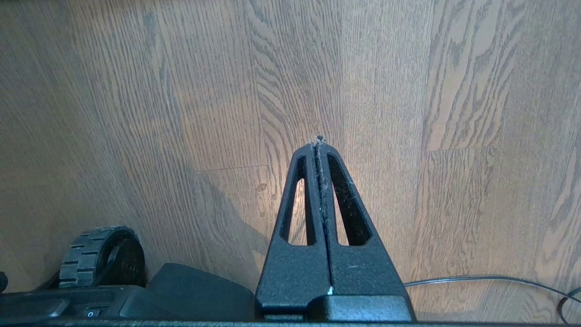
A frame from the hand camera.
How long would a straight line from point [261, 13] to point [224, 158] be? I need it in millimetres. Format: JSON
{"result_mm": 218}
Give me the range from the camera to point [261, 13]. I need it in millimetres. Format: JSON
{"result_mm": 385}
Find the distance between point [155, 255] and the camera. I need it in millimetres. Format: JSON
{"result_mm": 548}
